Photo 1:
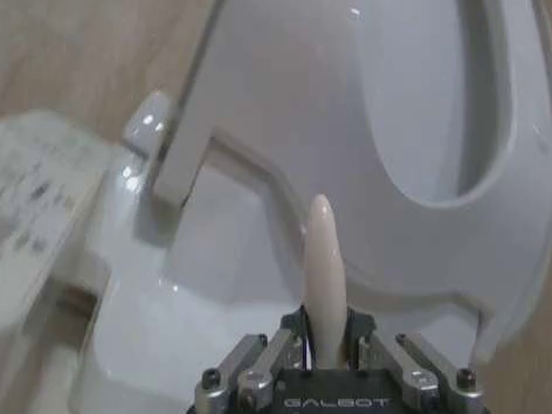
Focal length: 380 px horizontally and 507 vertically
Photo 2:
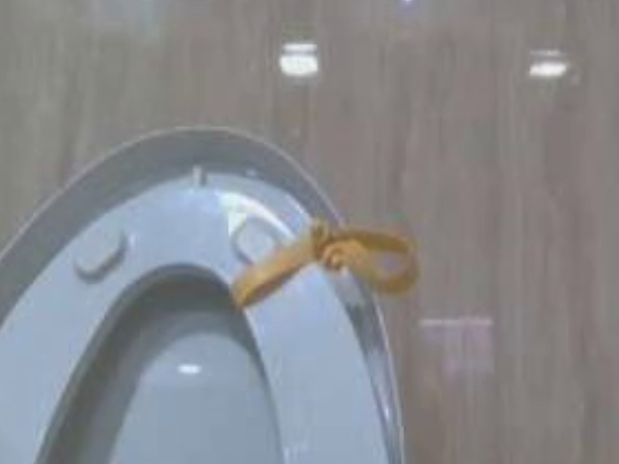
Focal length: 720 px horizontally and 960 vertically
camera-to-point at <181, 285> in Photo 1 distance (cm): 29.4
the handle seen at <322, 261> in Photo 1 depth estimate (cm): 17.2
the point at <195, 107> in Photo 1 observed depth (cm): 27.6
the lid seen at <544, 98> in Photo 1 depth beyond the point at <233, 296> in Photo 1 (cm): 10.3
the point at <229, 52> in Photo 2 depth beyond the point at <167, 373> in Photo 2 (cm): 34.0
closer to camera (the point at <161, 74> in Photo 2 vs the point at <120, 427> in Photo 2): point at <120, 427> in Photo 2
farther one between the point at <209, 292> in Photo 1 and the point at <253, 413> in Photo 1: point at <209, 292> in Photo 1
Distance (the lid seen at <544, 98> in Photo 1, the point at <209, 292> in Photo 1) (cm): 40.3
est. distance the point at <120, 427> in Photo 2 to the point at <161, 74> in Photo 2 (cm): 44.9
